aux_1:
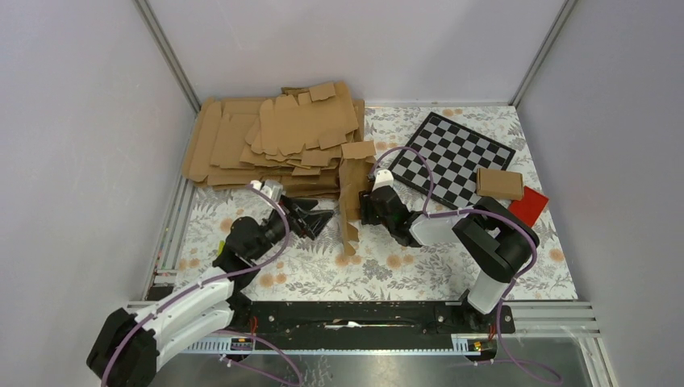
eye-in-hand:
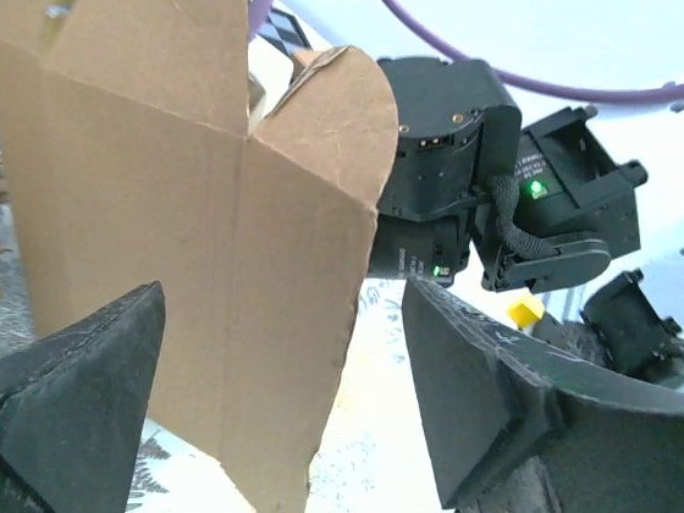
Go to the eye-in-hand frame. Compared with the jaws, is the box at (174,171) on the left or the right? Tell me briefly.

My answer: left.

